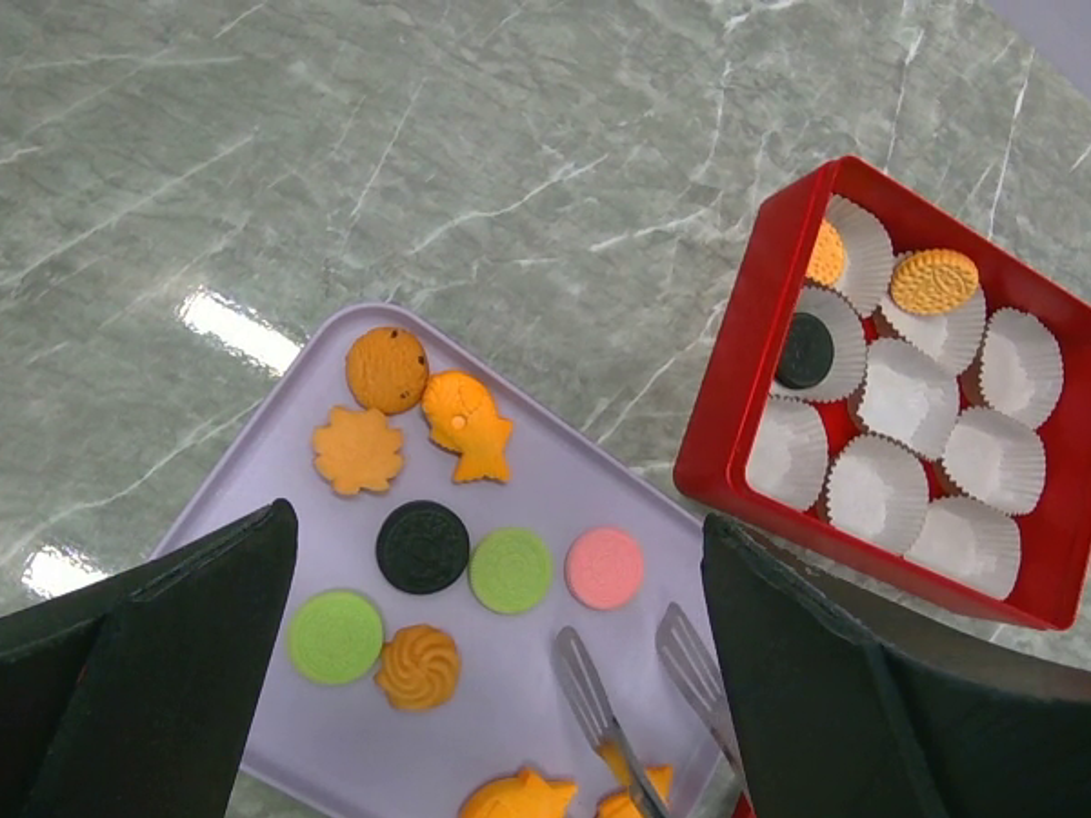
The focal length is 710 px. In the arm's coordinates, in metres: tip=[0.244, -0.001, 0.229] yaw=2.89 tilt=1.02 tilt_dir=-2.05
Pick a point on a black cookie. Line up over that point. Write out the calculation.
Black cookie: at (424, 544)
Where the gripper would land: (368, 515)
Error right in the picture: about 0.026 m
Error up in the picture: about -0.013 m
Picture right, in the arm's axes = (cos(yaw), sin(yaw)) = (cos(2.89), sin(2.89)) = (-0.969, 0.249)
Picture up, in the arm's axes = (-sin(yaw), cos(yaw)) = (-0.249, -0.969)
Move = error right * picture right + error up * picture up = 0.026 * (-0.969, 0.249) + (-0.013) * (-0.249, -0.969) = (-0.022, 0.019) m
New position = tip + move = (0.244, -0.001) + (-0.022, 0.019) = (0.222, 0.018) m
Length of the move = sqrt((-0.022)^2 + 0.019^2) = 0.029 m
Lined up already (within 0.02 m)? 0.029 >= 0.02, so no
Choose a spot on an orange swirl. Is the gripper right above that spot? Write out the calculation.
Orange swirl: at (415, 677)
Where the gripper would land: (368, 515)
Error right in the picture: about 0.024 m
Error up in the picture: about -0.076 m
Picture right, in the arm's axes = (cos(yaw), sin(yaw)) = (cos(2.89), sin(2.89)) = (-0.969, 0.249)
Picture up, in the arm's axes = (-sin(yaw), cos(yaw)) = (-0.249, -0.969)
Move = error right * picture right + error up * picture up = 0.024 * (-0.969, 0.249) + (-0.076) * (-0.249, -0.969) = (-0.004, 0.080) m
New position = tip + move = (0.244, -0.001) + (-0.004, 0.080) = (0.240, 0.079) m
Length of the move = sqrt((-0.004)^2 + 0.080^2) = 0.080 m
Lined up (within 0.02 m)? 0.080 >= 0.02, so no
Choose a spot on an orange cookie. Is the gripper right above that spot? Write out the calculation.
Orange cookie: at (388, 371)
Where the gripper would land: (368, 515)
Error right in the picture: about 0.006 m
Error up in the picture: about 0.071 m
Picture right, in the arm's axes = (cos(yaw), sin(yaw)) = (cos(2.89), sin(2.89)) = (-0.969, 0.249)
Picture up, in the arm's axes = (-sin(yaw), cos(yaw)) = (-0.249, -0.969)
Move = error right * picture right + error up * picture up = 0.006 * (-0.969, 0.249) + 0.071 * (-0.249, -0.969) = (-0.023, -0.067) m
New position = tip + move = (0.244, -0.001) + (-0.023, -0.067) = (0.221, -0.068) m
Length of the move = sqrt((-0.023)^2 + (-0.067)^2) = 0.071 m
Lined up (within 0.02 m)? 0.071 >= 0.02, so no
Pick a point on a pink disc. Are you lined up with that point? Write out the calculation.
Pink disc: at (606, 558)
Where the gripper would land: (368, 515)
Error right in the picture: about 0.126 m
Error up in the picture: about -0.021 m
Picture right, in the arm's axes = (cos(yaw), sin(yaw)) = (cos(2.89), sin(2.89)) = (-0.969, 0.249)
Picture up, in the arm's axes = (-sin(yaw), cos(yaw)) = (-0.249, -0.969)
Move = error right * picture right + error up * picture up = 0.126 * (-0.969, 0.249) + (-0.021) * (-0.249, -0.969) = (-0.117, 0.052) m
New position = tip + move = (0.244, -0.001) + (-0.117, 0.052) = (0.127, 0.051) m
Length of the move = sqrt((-0.117)^2 + 0.052^2) = 0.128 m
Lined up (within 0.02 m)? 0.128 >= 0.02, so no
